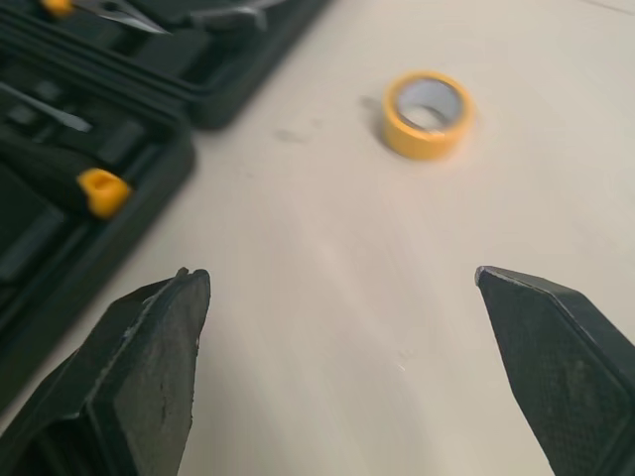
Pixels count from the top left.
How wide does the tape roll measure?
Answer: 4.5 cm
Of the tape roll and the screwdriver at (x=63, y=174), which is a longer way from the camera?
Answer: The tape roll
